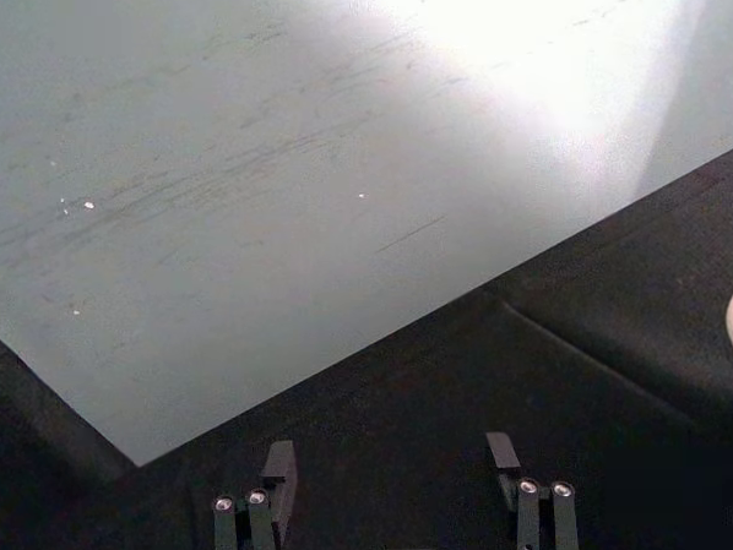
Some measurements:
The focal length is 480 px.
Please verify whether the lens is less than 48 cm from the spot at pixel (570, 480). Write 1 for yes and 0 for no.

1

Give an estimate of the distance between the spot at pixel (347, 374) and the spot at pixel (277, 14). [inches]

I get 18.1 in.

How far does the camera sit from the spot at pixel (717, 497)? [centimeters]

22.5 cm or so.

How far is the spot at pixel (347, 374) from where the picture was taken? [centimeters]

Around 40.5 cm.

